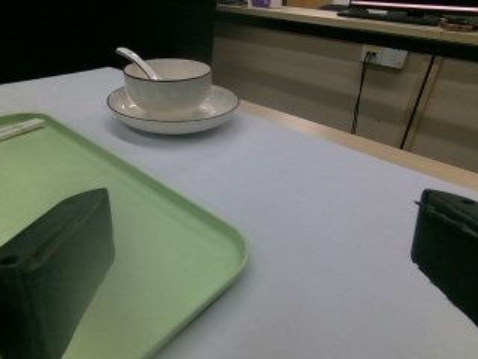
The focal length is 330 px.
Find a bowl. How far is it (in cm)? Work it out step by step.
Pixel: (168, 97)
Edge pixels: (126, 89), (208, 89)
Size in pixels = 208 − 126 = 82 px
Real size ≈ 10.1 cm
Distance from the camera = focal length × real size / size in pixels = 330 × 10.1 / 82 = 40.6 cm
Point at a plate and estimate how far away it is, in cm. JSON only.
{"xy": [166, 126], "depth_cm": 38.8}
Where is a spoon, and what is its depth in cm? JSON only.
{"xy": [126, 53], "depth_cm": 44.3}
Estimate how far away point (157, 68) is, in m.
0.459
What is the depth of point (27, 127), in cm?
39.4
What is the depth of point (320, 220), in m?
0.287
